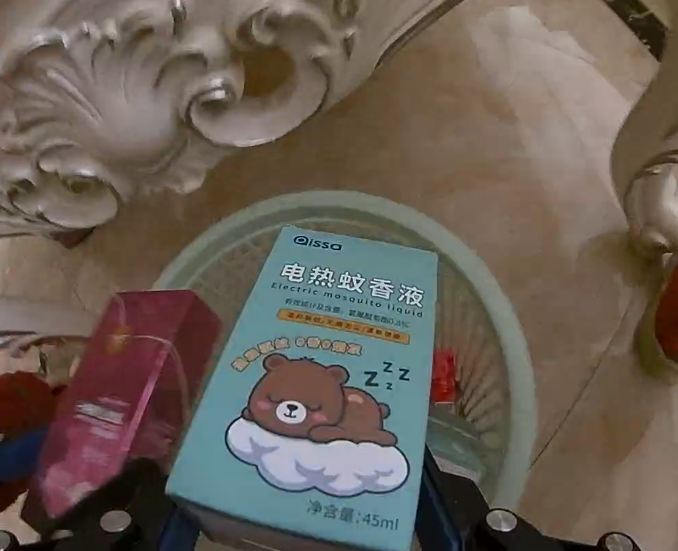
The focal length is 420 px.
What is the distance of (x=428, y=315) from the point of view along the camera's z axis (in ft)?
0.331

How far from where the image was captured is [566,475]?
12.88 inches

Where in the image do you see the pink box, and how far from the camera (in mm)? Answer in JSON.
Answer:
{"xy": [124, 391], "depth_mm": 147}

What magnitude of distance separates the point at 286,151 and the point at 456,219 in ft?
0.893

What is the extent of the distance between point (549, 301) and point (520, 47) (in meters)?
0.407

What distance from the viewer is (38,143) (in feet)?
0.554

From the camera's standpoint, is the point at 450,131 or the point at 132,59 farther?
the point at 450,131

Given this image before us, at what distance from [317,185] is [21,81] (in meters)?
0.435

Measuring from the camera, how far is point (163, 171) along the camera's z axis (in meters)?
0.210

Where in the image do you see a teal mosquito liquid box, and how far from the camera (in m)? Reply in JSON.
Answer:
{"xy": [322, 384], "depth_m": 0.085}

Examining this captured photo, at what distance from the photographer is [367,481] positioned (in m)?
0.069

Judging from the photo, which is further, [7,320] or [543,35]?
[543,35]

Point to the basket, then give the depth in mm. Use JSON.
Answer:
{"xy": [500, 377], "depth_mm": 180}

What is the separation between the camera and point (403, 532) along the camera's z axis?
63 mm

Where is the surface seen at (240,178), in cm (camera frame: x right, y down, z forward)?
(-14.4, -14.9, 60.9)

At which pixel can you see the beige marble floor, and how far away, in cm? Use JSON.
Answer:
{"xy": [541, 111], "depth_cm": 48.3}

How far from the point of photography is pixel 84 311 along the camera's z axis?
470 millimetres

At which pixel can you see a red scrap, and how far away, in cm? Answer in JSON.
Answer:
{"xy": [445, 374], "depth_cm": 28.8}

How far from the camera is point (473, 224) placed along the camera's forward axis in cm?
45.8

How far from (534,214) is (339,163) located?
0.260 m

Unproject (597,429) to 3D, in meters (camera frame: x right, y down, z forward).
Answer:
(0.256, 0.140, 0.334)

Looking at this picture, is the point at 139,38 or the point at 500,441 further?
the point at 500,441
